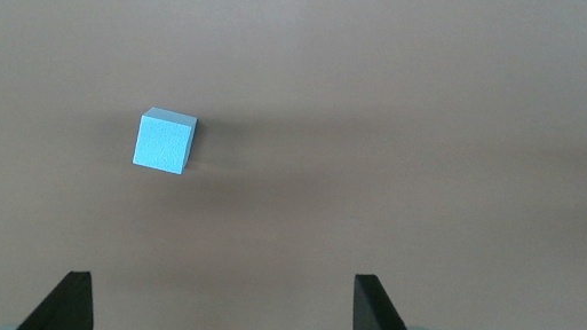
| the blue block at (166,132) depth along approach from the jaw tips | 36.3 cm |
